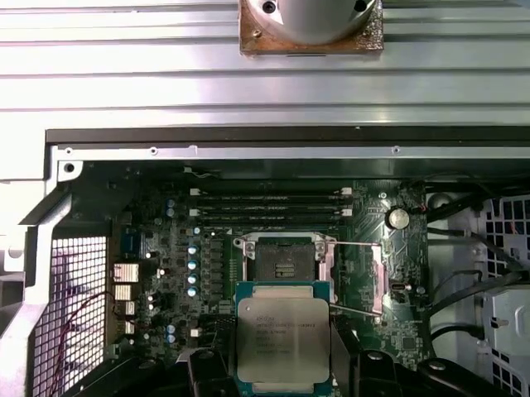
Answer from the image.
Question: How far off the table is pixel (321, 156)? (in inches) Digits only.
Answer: 6.5

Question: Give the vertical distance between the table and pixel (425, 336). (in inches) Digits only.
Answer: 0.7

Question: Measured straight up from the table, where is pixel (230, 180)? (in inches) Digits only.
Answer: 0.6

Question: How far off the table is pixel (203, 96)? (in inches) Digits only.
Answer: 0.0

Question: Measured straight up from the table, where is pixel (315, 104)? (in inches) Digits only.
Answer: 0.0

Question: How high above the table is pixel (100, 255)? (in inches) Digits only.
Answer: 2.4

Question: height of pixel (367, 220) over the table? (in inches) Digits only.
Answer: 0.6

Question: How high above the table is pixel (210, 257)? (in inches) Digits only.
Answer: 0.6

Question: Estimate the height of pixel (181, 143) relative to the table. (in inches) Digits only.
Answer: 6.4

